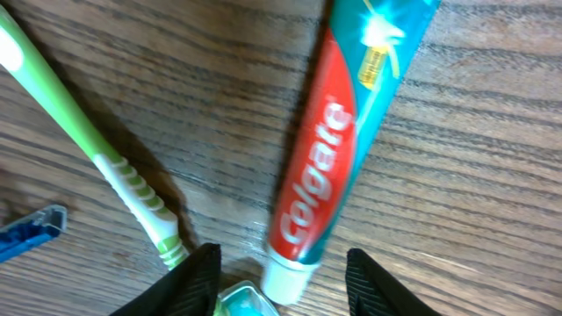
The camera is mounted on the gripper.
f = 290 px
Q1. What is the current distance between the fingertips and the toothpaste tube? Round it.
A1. 3 in

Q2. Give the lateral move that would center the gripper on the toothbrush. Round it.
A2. left: 3 in

